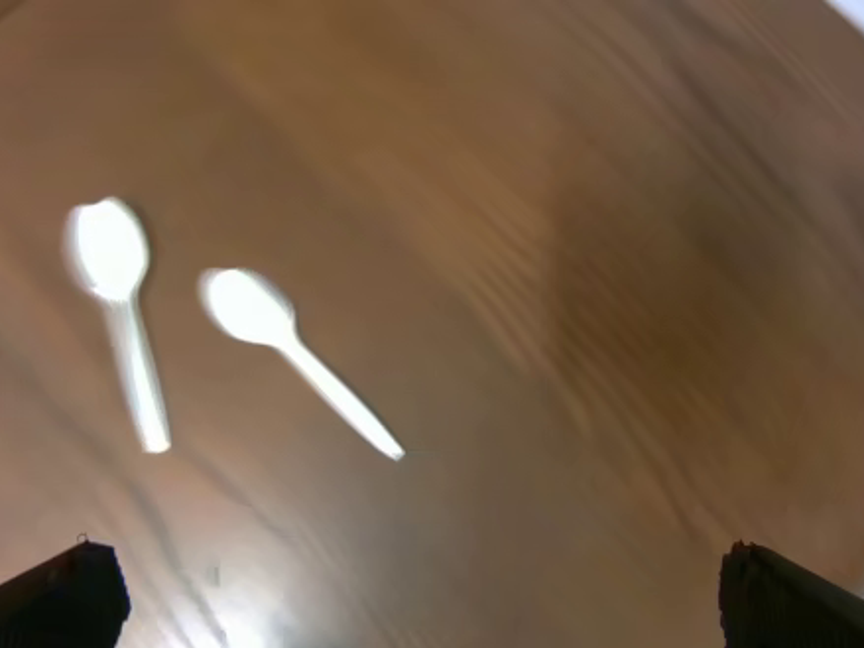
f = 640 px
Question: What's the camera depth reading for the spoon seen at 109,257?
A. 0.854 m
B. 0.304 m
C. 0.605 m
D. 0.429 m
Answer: D. 0.429 m

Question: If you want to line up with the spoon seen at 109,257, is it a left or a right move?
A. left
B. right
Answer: A. left

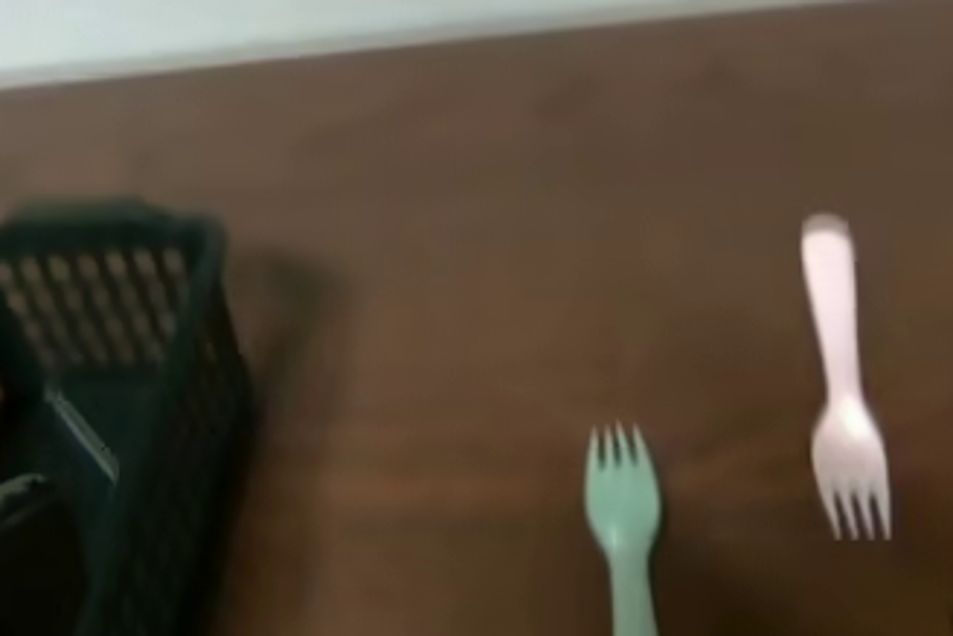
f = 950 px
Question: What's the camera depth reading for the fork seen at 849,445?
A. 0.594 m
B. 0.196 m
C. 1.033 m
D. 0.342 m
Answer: D. 0.342 m

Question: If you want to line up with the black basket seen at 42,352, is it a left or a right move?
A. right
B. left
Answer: B. left

